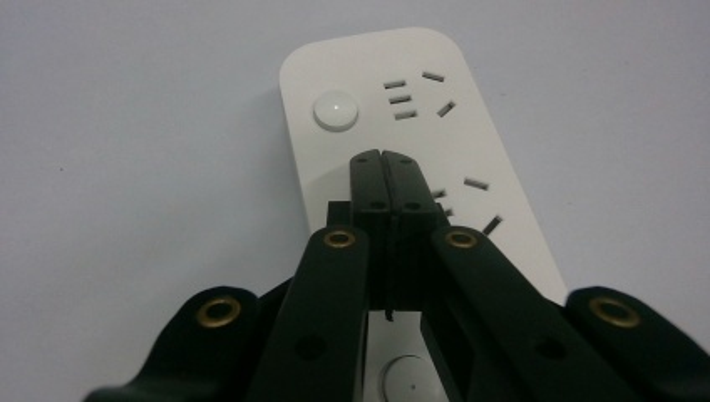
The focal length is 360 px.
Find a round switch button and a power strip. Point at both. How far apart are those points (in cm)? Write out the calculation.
Round switch button: at (335, 104), depth ≈ 12.1 cm
Power strip: at (380, 92), depth ≈ 12.6 cm
Gap in the image plane ≈ 1.6 cm
Depth gap = 12.6 − 12.1 = 0.5 cm
Total distance = √(gap in the image plane² + depth gap²) = √(1.6² + 0.5²) = 1.7 cm
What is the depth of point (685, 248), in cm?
14.2
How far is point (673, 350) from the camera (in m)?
0.053
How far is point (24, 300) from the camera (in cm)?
12.4
